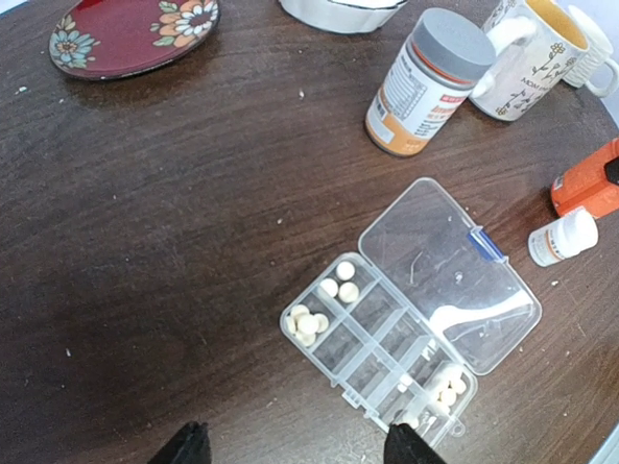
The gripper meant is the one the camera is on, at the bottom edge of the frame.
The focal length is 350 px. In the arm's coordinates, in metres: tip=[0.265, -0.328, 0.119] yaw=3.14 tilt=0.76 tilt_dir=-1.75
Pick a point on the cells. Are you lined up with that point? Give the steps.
Cells: pixel (373, 314)
Where the gripper would land if it went straight down: (267, 407)
Gap right in the image ≈ 0.066 m
Gap up in the image ≈ 0.057 m
Image right, in the arm's axes = (cos(yaw), sin(yaw)) = (cos(3.14), sin(3.14)) = (-1.000, 0.002)
Image up, in the arm's axes = (-sin(yaw), cos(yaw)) = (-0.002, -1.000)
Move = gap right × image right + gap up × image up = 0.066 × (-1.000, 0.002) + 0.057 × (-0.002, -1.000) = (-0.066, -0.057) m
Goal = tip + move = (0.265, -0.328) + (-0.066, -0.057) = (0.199, -0.385) m
Distance to move = √((-0.066)² + (-0.057)²) = 0.087 m
Lined up (within 0.02 m)? 0.087 ≥ 0.02, so no
